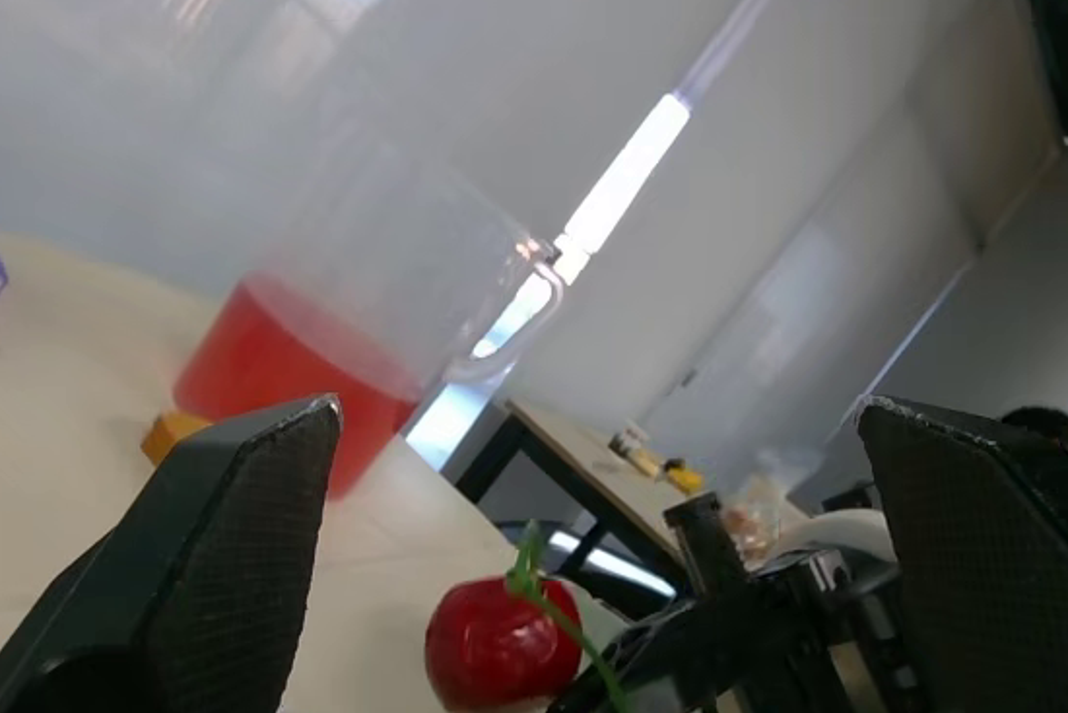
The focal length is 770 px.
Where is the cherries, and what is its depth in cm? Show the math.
Position in the image: (503, 640)
Opposite edges: (425, 659), (558, 627)
Size in the image = √((558 - 425)² + (659 - 627)²) = 137 px
Actual size ≈ 2.4 cm
Depth = focal length · actual size / size in the image = 770 · 2.4 / 137 = 13.5 cm
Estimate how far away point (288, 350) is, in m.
0.53
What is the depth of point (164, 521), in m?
0.06
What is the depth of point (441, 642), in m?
0.13
